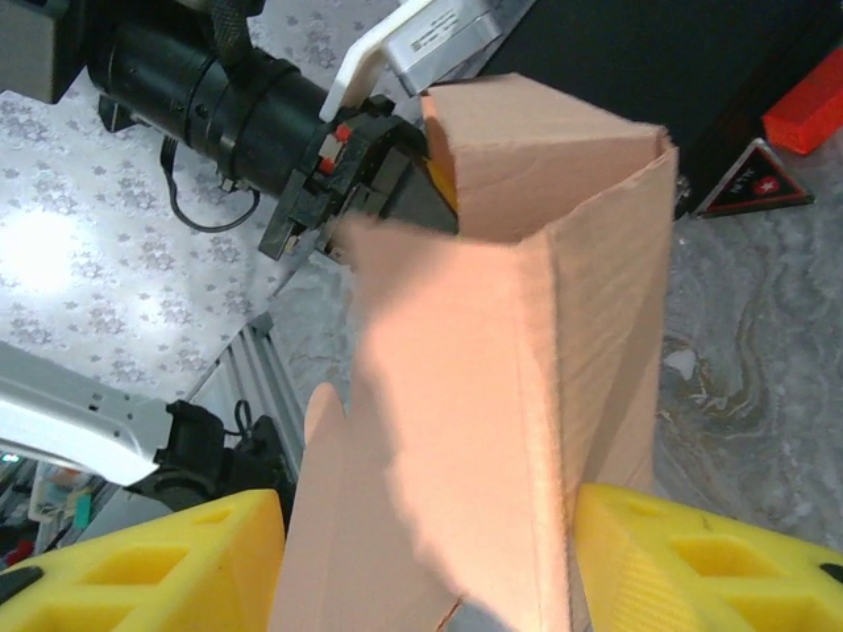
Question: What's the left-right and up-down distance between where the gripper is pointing and the paper box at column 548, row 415? Use a full sentence.
Answer: To face the paper box head-on, the hand should translate 16 millimetres right and 29 millimetres up.

Question: Robot, is the small red block at column 806, row 117 under 300 millimetres from your finger tips?
Answer: nope

